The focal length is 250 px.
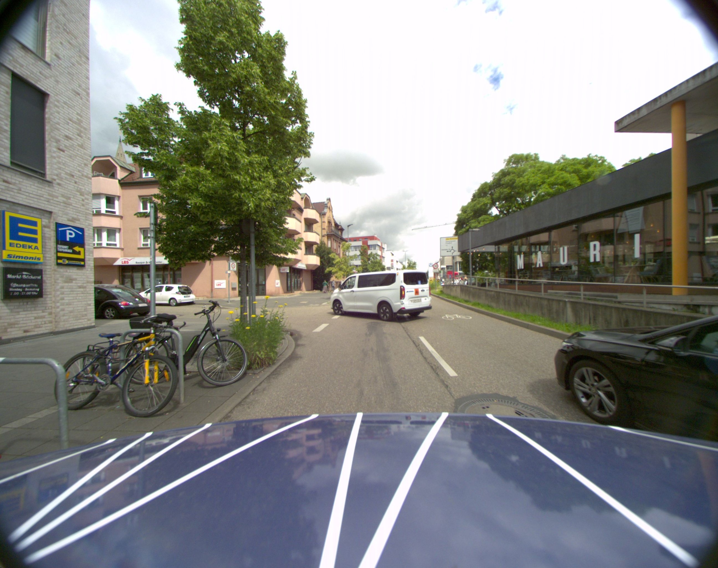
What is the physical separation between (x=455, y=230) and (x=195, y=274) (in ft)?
119

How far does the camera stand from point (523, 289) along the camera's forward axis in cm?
1504

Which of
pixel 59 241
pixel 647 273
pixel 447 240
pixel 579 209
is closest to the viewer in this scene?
pixel 59 241

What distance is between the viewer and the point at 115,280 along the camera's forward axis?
72.4 feet

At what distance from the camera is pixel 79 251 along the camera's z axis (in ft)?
26.3

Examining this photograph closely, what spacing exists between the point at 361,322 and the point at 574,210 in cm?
1060

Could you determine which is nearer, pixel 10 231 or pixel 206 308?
pixel 10 231

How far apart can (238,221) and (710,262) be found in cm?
1288

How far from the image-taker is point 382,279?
390 inches

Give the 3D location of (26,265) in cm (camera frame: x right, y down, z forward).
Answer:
(-885, -57, 668)

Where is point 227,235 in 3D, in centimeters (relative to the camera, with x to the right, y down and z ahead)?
(-288, -112, 546)

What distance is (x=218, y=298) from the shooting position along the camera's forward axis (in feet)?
68.8

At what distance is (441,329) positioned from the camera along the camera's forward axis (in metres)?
8.37

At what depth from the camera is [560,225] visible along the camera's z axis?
1182cm

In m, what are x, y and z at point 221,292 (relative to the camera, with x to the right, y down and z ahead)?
(-11.56, 0.45, 20.92)

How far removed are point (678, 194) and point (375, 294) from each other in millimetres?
9419

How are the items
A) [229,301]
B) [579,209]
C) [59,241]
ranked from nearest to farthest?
[59,241] → [579,209] → [229,301]

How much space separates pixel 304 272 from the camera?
31.4 m

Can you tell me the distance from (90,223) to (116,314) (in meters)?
4.46

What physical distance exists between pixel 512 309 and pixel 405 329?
15.0 feet

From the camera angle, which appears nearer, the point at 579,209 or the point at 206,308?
the point at 579,209

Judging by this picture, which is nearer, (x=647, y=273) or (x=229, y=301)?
(x=647, y=273)

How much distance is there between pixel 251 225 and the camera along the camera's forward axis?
3840 mm
